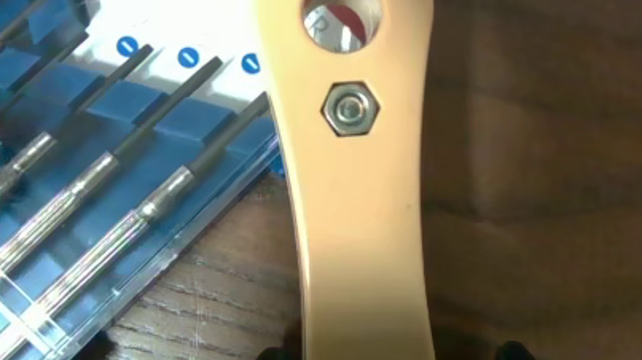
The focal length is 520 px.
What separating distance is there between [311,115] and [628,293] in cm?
7.7

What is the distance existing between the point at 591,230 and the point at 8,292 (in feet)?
0.365

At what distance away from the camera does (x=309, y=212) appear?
0.081 meters

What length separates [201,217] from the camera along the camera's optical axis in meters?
0.096

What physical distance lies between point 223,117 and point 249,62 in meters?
0.012

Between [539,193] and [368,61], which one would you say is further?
[539,193]

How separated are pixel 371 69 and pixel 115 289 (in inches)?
2.32

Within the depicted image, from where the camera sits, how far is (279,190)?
102mm

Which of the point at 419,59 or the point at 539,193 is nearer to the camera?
the point at 419,59

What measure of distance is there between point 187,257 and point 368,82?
0.159 feet

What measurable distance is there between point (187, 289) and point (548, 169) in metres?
0.076

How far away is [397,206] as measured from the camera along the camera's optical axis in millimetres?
82

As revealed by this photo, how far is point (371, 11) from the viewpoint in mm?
86

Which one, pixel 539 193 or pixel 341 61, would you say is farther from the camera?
pixel 539 193

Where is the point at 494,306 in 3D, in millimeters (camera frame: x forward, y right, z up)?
(102, 35, -26)

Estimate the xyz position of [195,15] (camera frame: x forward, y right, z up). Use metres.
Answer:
(0.102, -0.024, 0.031)

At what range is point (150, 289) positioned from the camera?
0.100 metres

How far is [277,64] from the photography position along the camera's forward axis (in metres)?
0.081

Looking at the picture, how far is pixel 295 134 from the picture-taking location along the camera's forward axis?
8.2 cm

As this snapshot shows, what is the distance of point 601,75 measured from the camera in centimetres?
10.7

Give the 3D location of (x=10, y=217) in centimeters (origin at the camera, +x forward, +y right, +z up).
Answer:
(9.3, -5.4, -0.7)
